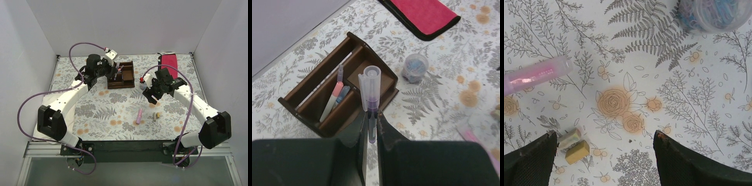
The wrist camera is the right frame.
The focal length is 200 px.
Query: What is the distance between the camera and the fat pink marker at (524, 79) (millimetres)? Answer in a sentence.
Result: The depth at the fat pink marker at (524, 79) is 242 mm.
Query: How far do I need to slide sideways to line up with the round cup at (719, 3) (millimetres)? Answer in a sentence.
Result: The sideways correction needed to align the end effector with the round cup at (719, 3) is 120 mm to the right.
Query: I need to line up with the tiny yellowish-brown block at (577, 151). How far sideways (millimetres)? Answer in a sentence.
Result: The side-to-side move that centers the gripper on the tiny yellowish-brown block at (577, 151) is 38 mm to the left.
Query: How far does the round cup at (719, 3) lie from the point of view of this shot (millimetres)? Answer in a sentence.
Result: The round cup at (719, 3) has a depth from the camera of 210 mm.
Query: I'm aiming for the fat pink marker at (524, 79): left or right from here? Answer in a sentence.
Result: The fat pink marker at (524, 79) is positioned to the gripper's left.
Query: The tiny yellowish-brown block at (577, 151) — how far ahead of the fingertips along the approach axis (millimetres)? Answer in a sentence.
Result: Looking down the gripper's axis, the fingertips are behind the tiny yellowish-brown block at (577, 151) by 48 mm.
